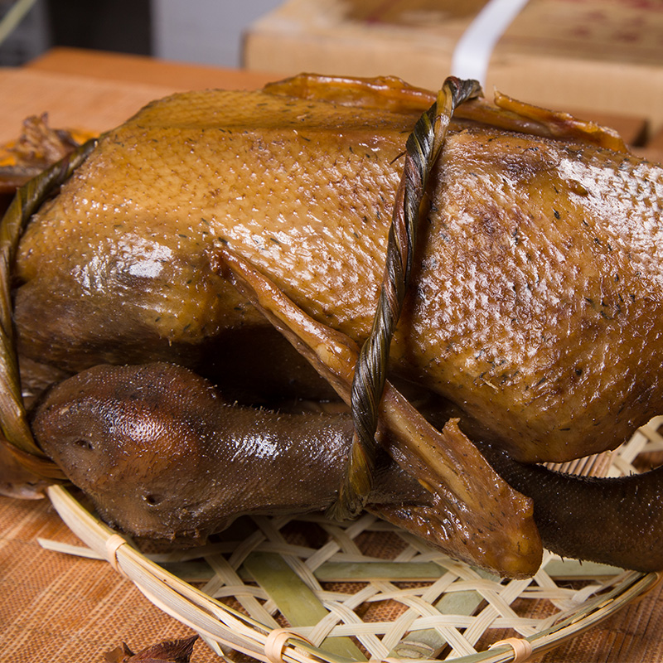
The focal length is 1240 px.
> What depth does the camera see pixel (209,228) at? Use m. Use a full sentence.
Relative to the camera, pixel (209,228) sits at a depth of 0.646 m.
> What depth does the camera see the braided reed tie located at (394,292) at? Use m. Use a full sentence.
Relative to the camera, the braided reed tie located at (394,292) sits at a depth of 0.595 m.
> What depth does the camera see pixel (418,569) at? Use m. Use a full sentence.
Relative to the camera, pixel (418,569) sits at a depth of 0.717 m.
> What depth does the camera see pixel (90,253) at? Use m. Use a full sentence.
Relative to the camera, pixel (90,253) sits at a depth of 0.665 m.
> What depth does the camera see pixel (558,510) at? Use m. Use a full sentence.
Relative to the camera, pixel (558,510) sits at a depth of 0.646 m.
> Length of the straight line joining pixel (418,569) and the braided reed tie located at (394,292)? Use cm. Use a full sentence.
In the real scene, pixel (418,569) and the braided reed tie located at (394,292) are separated by 19.9 cm, point to point.
